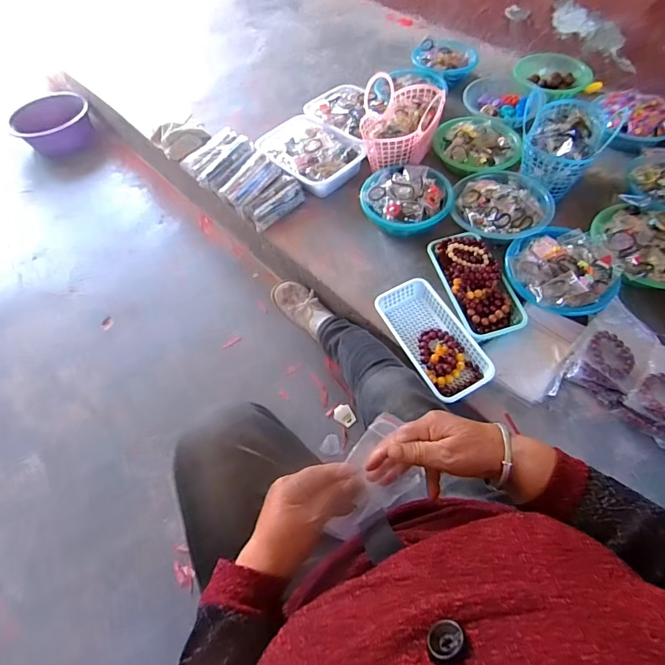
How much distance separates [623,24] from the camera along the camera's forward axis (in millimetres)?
1134

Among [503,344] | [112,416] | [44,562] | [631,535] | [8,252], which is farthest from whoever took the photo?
[8,252]

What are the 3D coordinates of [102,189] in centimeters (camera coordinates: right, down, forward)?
(-82.3, -52.4, 152.9)

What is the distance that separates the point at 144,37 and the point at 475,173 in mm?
1716

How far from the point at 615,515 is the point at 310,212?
3.164ft

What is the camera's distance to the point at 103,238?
1395 mm

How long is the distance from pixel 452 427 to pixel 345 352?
1.584ft

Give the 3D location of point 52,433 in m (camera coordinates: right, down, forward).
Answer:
(-0.643, 0.227, 1.053)

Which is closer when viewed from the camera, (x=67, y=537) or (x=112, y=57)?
(x=67, y=537)

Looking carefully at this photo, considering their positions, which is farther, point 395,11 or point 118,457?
point 395,11

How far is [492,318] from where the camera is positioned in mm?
823

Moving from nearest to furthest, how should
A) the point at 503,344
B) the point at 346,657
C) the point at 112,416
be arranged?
1. the point at 346,657
2. the point at 503,344
3. the point at 112,416

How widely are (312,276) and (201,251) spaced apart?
0.471 meters

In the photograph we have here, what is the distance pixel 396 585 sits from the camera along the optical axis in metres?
0.307

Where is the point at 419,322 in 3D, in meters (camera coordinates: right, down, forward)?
(0.191, -0.024, 0.882)

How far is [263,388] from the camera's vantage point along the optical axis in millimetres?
1063

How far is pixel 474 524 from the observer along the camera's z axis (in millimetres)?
342

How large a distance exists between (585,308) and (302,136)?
0.859 metres

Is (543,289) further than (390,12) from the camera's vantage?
No

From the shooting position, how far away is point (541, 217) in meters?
0.887

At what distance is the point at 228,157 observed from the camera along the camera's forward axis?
1.088 meters

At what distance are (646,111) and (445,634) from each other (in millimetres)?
1374

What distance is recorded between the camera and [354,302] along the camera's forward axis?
0.925 meters
